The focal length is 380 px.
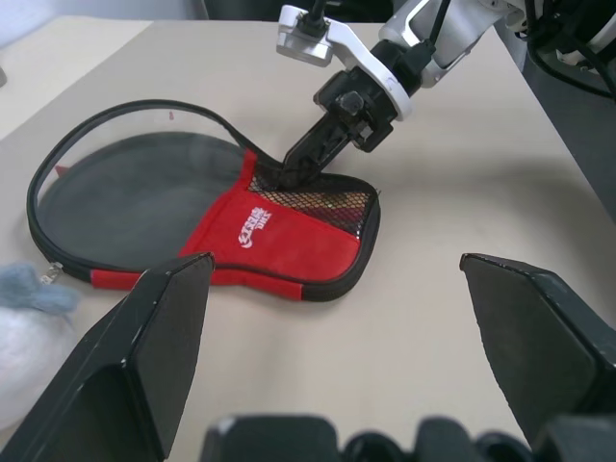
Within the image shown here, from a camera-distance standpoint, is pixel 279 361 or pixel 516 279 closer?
pixel 516 279

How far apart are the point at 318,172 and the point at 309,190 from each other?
1.6 centimetres

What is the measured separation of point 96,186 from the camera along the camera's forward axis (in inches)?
12.58

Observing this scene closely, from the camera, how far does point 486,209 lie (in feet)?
1.022

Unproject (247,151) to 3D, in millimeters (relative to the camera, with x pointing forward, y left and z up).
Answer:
(337, 53, 71)

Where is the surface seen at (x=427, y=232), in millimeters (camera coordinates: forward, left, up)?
(294, -93, -1)

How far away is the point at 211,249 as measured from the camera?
26.7 centimetres

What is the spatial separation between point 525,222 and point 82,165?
0.381 meters

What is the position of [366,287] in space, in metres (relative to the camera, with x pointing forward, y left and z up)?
(0.259, -0.040, -0.038)

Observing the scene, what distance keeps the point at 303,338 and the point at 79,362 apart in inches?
7.17

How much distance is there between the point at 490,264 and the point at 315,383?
0.492 feet

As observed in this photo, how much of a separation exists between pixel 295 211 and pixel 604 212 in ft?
0.831

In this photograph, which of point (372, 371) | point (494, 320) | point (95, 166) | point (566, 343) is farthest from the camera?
point (95, 166)

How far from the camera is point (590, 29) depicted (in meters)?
0.262

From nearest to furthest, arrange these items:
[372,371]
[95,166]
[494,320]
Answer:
[494,320] < [372,371] < [95,166]

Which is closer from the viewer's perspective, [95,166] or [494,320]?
[494,320]

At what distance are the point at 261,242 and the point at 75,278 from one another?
0.430 ft

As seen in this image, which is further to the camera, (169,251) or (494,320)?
(169,251)

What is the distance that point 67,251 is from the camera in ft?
0.862

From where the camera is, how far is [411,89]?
28.7 centimetres

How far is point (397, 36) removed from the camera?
277 mm

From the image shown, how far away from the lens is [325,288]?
0.245 metres

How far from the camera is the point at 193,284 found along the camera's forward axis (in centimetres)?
8.8
